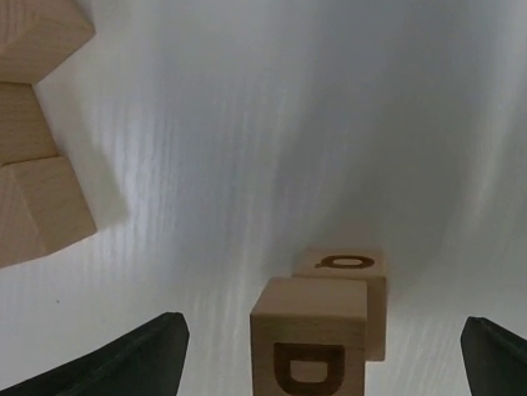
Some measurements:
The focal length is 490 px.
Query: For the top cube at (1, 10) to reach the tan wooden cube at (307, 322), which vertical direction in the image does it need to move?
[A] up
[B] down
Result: B
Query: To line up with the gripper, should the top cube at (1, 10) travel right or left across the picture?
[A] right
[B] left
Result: A
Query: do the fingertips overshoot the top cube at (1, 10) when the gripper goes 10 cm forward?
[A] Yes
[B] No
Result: A
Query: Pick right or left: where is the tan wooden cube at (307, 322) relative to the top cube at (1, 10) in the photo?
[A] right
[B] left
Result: A
